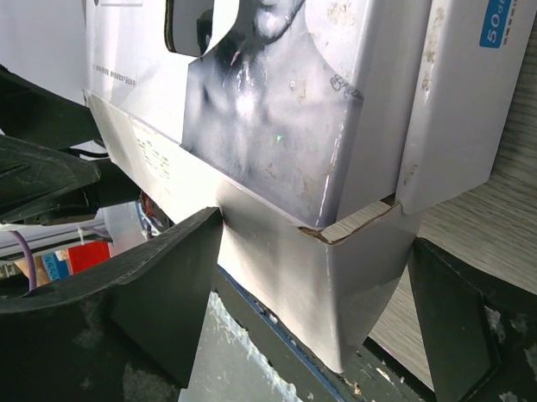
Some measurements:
the box at (321, 274) left/right from fingers:
4 mm right
